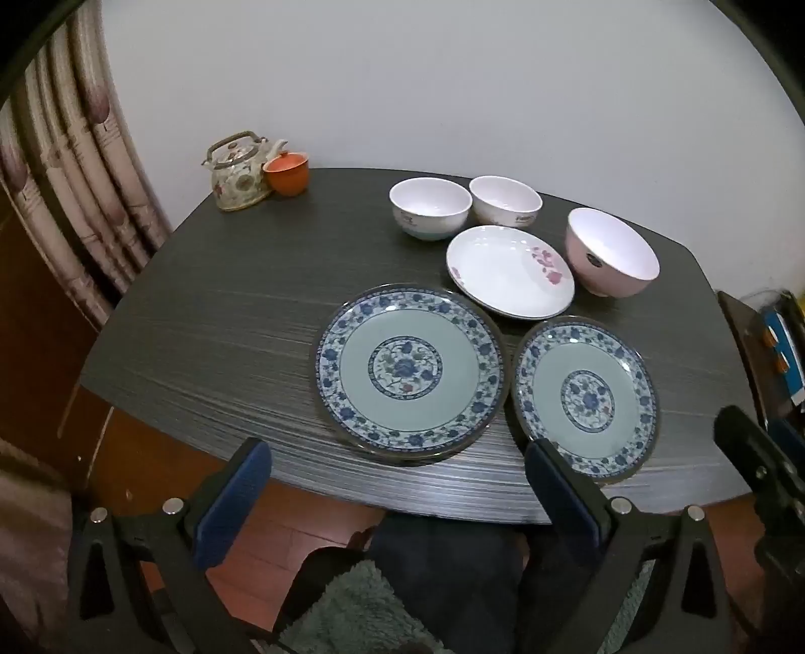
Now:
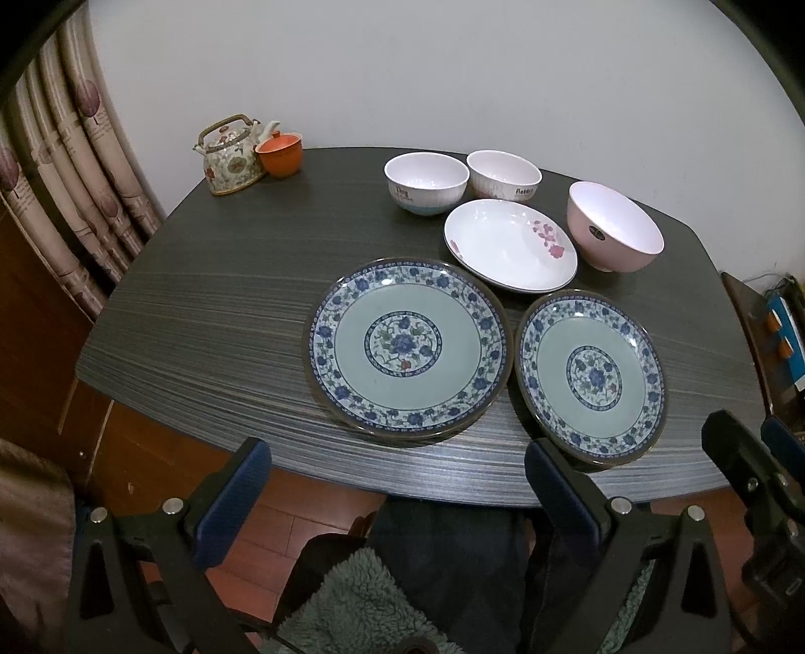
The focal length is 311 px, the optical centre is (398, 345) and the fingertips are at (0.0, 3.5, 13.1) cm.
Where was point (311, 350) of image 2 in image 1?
[317, 372]
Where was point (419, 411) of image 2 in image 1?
[419, 432]
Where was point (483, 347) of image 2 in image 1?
[481, 372]
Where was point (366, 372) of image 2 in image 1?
[369, 394]
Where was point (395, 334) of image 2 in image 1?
[398, 358]
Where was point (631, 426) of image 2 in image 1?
[623, 447]
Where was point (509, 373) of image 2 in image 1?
[506, 397]
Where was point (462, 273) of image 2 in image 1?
[462, 300]
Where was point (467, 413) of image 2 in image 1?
[465, 435]
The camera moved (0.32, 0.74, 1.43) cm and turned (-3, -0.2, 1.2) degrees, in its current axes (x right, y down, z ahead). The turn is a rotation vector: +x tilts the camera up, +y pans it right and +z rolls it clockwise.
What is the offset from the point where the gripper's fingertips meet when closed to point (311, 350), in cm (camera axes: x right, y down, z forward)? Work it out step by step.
In image 1: (317, 372)
Lens distortion: small
Corrected for the turn = (317, 372) rotated by (3, 0.2, -1.2) degrees = (319, 357)
Disparity in x = 319 − 311 = 8 px, too small to triangulate
Depth ≈ 27.6 cm
Right of the camera ≈ -7.9 cm
Down from the camera ≈ 0.4 cm
From the fingertips = (right, down, depth) − fingertips = (-7.9, 0.4, 27.6) − (0.0, 3.5, 13.1) = (-7.9, -3.1, 14.5) cm
Between the fingers? no
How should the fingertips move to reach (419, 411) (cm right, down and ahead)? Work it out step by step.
In image 1: (419, 432)
Lens distortion: small
Corrected for the turn = (419, 432) rotated by (3, 0.2, -1.2) degrees = (421, 414)
Disparity in y = 414 − 411 = 3 px, too small to triangulate
Depth ≈ 25.5 cm
Right of the camera = (x − centre x) × depth / focal length = (419 − 398) × 25.5 / 311 = 1.7 cm
Down from the camera = (y − centre y) × depth / focal length = (411 − 345) × 25.5 / 311 = 5.4 cm
From the fingertips = (right, down, depth) − fingertips = (1.7, 5.4, 25.5) − (0.0, 3.5, 13.1) = (1.7, 1.9, 12.4) cm
Between the fingers? no
